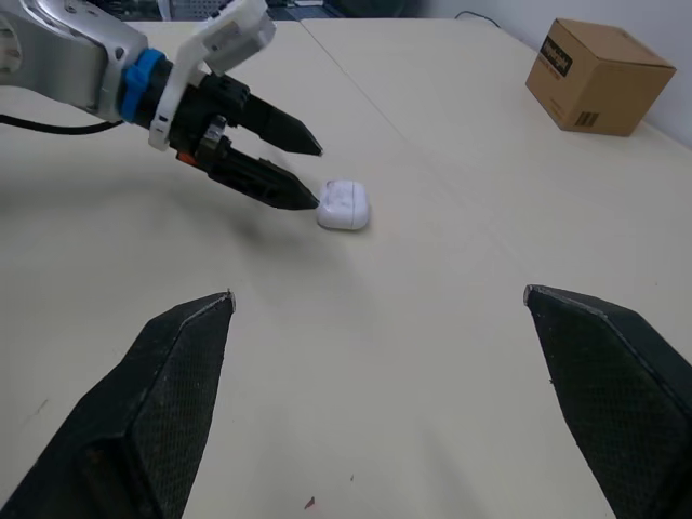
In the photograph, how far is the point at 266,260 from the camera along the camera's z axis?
0.322 metres

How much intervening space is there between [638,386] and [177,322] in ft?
0.253

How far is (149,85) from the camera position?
0.266m

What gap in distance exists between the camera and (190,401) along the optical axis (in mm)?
74

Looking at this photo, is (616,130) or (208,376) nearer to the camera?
(208,376)

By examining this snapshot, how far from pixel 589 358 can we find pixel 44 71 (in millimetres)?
313

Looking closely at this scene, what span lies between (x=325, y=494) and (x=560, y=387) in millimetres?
166

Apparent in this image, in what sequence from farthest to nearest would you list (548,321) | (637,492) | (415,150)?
(415,150)
(548,321)
(637,492)

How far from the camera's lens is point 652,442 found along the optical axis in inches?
2.44

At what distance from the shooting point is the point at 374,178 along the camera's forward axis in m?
0.412

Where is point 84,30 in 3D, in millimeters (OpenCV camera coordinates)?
(-155, -136, 248)

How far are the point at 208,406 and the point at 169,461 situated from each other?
19 mm

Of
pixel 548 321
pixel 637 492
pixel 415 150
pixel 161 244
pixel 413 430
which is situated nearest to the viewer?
pixel 637 492

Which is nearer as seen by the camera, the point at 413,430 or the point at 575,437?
the point at 575,437

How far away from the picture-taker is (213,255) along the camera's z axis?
0.319 meters

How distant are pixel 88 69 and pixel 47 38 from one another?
2.3 centimetres

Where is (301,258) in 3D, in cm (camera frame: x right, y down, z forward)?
(-3.6, -0.2, 32.8)

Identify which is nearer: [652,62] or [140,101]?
[140,101]

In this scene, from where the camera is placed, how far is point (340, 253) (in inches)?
13.28

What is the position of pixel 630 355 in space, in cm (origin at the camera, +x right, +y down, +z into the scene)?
(4.5, 1.5, 6.7)

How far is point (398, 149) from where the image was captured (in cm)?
45.4

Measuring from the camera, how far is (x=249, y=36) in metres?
0.241

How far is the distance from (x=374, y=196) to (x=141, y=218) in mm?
199
